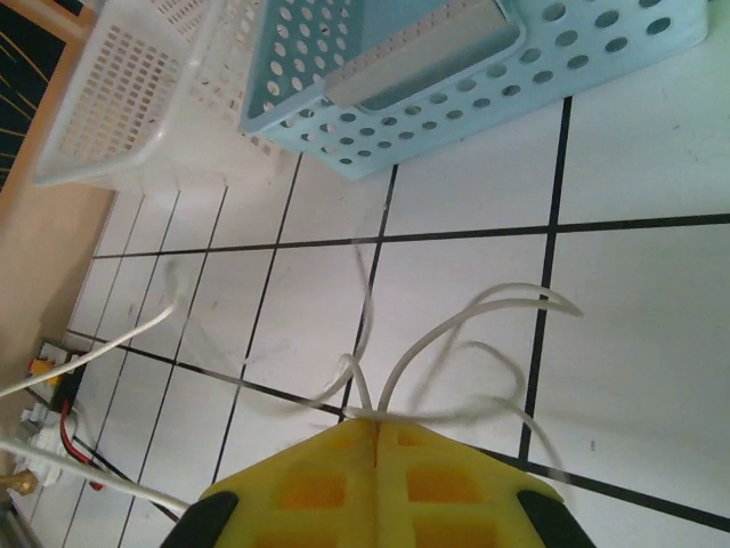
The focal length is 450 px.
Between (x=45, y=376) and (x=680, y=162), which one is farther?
(x=45, y=376)

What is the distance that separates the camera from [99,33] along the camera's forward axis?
51.3 cm

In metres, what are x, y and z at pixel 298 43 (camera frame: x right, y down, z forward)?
(-0.042, -0.148, 0.283)

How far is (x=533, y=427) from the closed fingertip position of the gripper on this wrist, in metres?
0.110

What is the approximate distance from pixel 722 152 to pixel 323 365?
20.9 centimetres

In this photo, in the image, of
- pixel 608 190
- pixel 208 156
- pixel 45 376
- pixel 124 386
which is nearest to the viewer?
pixel 608 190

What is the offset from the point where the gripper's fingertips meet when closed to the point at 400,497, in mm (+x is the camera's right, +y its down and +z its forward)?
(3, -4, -30)

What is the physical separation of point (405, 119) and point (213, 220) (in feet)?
0.791

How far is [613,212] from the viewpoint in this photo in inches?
7.24

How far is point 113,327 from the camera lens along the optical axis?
48.6cm

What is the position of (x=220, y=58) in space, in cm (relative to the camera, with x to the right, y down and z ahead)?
(-9.0, -13.7, 27.9)

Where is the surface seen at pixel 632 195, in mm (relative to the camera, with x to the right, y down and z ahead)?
(108, -34, 181)

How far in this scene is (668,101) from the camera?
0.183m

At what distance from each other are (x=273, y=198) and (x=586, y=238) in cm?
24.0

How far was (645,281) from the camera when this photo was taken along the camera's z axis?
169 millimetres

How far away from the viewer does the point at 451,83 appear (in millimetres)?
199

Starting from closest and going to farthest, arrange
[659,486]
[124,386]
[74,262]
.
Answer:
[659,486] < [124,386] < [74,262]

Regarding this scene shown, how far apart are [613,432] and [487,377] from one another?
0.052 meters

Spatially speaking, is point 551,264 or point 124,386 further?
point 124,386

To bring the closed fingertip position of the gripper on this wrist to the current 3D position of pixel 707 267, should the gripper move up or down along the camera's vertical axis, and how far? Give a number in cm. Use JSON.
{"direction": "up", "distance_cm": 3.8}

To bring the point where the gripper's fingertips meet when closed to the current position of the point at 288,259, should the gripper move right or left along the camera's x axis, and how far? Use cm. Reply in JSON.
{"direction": "left", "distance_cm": 5.6}

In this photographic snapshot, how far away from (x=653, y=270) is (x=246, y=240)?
0.282m

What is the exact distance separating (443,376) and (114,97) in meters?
0.531

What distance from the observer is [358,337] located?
253 mm

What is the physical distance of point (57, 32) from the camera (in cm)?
63.5

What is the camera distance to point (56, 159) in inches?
19.31
